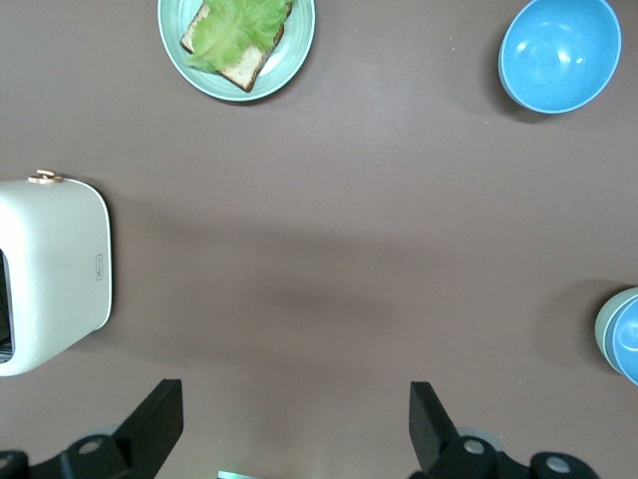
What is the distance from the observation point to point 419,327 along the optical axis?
58.2 centimetres

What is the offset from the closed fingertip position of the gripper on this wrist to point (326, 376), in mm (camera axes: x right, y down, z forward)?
(17, 147, 445)

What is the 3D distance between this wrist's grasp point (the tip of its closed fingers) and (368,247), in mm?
405

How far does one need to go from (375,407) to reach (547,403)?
0.884 feet

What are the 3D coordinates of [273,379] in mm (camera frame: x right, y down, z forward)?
(-77, 217, 615)

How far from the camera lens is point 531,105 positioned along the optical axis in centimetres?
47.8

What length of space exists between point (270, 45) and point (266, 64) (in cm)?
2.6

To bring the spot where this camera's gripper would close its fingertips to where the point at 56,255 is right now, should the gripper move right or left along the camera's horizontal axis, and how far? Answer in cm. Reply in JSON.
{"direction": "left", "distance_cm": 30.6}

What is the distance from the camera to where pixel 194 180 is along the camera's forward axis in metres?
0.550

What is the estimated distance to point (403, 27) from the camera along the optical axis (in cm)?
49.3

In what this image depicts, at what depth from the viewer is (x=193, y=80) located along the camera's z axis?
0.502 meters

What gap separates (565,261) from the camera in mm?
549

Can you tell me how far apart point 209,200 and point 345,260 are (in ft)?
0.703

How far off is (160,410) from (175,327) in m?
0.511

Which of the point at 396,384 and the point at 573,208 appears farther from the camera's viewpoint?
the point at 396,384

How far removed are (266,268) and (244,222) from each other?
0.076 meters

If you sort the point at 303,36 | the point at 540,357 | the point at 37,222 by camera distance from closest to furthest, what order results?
the point at 37,222, the point at 303,36, the point at 540,357

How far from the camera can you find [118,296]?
59.9 centimetres

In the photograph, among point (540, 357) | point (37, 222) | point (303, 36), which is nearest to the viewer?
point (37, 222)

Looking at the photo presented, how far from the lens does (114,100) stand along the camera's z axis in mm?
533

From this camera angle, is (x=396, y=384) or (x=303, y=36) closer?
(x=303, y=36)

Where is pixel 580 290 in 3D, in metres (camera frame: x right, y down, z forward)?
(0.377, 0.068, 0.558)

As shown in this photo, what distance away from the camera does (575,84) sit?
19.08 inches

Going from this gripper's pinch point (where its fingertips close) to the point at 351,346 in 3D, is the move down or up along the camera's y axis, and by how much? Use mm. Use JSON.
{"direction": "down", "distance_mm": 96}

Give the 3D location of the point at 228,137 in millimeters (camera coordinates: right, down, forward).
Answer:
(-129, -147, 534)

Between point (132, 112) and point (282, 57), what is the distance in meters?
0.224

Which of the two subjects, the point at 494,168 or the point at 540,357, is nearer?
the point at 494,168
